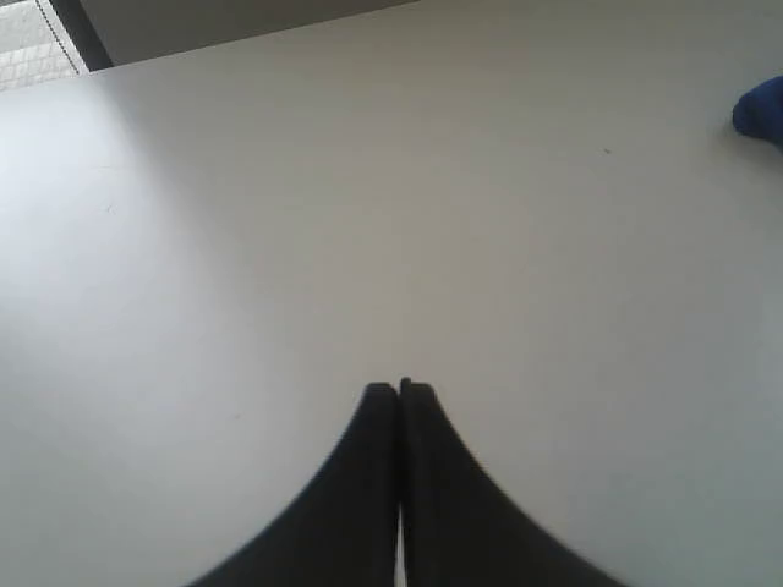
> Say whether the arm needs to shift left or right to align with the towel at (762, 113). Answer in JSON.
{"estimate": "right"}
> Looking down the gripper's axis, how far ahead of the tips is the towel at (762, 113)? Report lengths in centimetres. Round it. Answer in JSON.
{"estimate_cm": 26}
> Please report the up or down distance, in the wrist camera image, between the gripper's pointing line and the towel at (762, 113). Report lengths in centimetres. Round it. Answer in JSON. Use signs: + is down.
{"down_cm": -3}
